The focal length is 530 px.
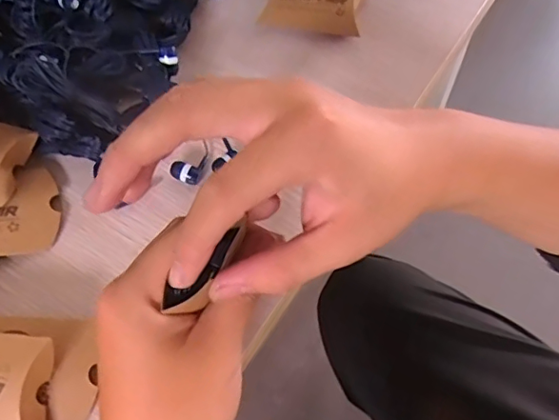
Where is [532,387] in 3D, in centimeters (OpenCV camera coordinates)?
(21.7, 15.2, 44.0)

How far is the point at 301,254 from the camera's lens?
21.8 centimetres

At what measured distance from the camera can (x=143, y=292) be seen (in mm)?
217

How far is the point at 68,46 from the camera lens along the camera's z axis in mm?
346

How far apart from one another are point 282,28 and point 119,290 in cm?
25.1

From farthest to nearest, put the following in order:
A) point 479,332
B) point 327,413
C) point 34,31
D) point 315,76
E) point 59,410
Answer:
point 327,413 → point 479,332 → point 315,76 → point 34,31 → point 59,410

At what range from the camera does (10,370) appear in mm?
253

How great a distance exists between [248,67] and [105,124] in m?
0.11

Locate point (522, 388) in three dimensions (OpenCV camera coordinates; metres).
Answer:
(0.209, 0.153, 0.442)

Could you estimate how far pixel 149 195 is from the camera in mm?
336

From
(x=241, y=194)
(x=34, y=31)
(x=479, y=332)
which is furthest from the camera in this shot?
(x=479, y=332)

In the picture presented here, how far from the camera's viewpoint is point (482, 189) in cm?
26.1

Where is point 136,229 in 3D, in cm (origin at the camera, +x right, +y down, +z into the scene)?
(-8.6, 1.2, 32.4)

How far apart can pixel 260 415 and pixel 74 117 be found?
0.76 meters

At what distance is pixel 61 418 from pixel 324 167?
185 mm

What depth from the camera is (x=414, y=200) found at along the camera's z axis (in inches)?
9.54

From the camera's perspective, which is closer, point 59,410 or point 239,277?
point 239,277

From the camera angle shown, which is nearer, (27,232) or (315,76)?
(27,232)

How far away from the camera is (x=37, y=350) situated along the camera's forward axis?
0.26 metres

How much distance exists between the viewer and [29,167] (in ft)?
1.10

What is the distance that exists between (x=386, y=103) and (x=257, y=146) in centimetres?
20.7

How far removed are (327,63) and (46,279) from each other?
23.7 cm
